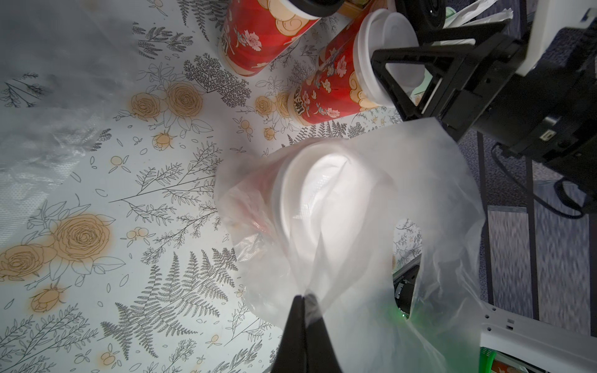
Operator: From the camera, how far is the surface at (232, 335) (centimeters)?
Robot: Roughly 29.2 centimetres.
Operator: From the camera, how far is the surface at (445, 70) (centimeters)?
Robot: Roughly 16.0 centimetres.
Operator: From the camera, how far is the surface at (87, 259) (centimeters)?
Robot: Roughly 21.1 centimetres.
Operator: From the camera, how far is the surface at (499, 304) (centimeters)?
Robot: Roughly 61.6 centimetres.
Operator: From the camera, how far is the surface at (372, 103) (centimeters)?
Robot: Roughly 22.2 centimetres.
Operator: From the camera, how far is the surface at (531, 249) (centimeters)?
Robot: Roughly 54.2 centimetres.
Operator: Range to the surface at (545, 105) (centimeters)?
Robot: The depth is 14.2 centimetres.
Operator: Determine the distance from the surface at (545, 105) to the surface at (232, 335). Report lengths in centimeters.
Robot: I'd say 39.0 centimetres.
